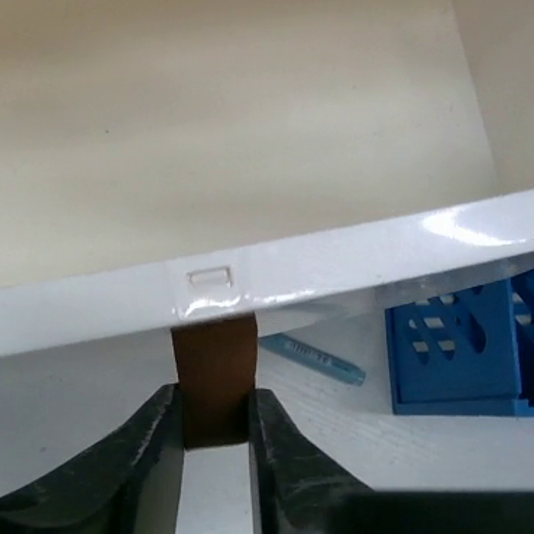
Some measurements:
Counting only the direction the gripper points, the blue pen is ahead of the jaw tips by 0.129 m.
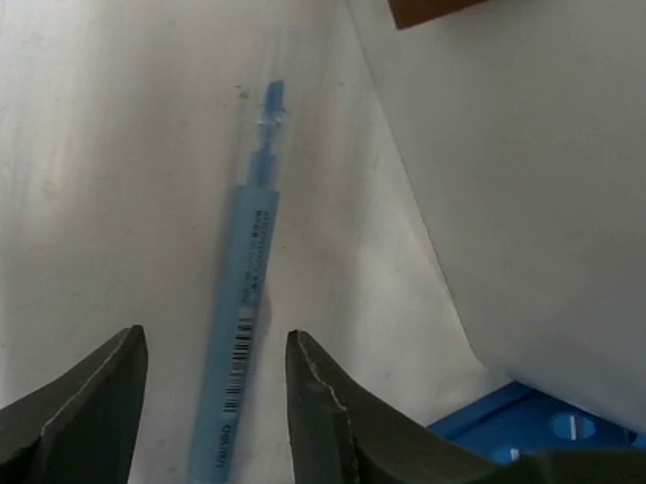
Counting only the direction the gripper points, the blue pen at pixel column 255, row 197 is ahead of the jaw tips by 0.028 m.
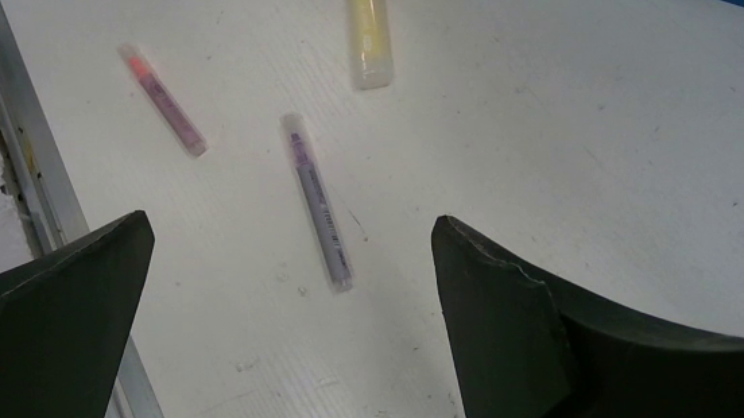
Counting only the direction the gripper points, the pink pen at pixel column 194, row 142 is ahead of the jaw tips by 0.160 m.
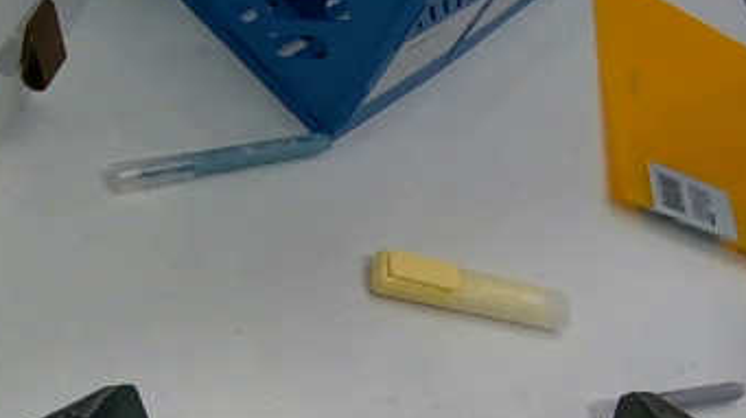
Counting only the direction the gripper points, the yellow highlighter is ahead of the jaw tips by 0.207 m.
